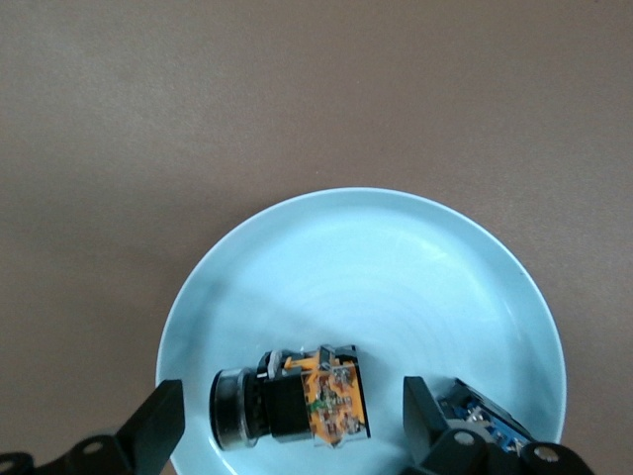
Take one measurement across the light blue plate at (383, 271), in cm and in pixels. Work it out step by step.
True span ≈ 17.5 cm
Edge pixels: (164, 331), (556, 331)
Span in pixels = 556 - 164 = 392 px
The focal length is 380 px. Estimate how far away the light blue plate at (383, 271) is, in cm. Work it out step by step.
Depth = focal length · true span / span in pixels = 380 · 17.5 / 392 = 17.0 cm
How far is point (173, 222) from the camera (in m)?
0.190
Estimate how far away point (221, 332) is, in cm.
19.0
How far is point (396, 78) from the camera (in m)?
0.181
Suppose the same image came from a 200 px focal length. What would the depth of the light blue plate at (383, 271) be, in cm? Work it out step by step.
Depth = focal length · true span / span in pixels = 200 · 17.5 / 392 = 8.9 cm
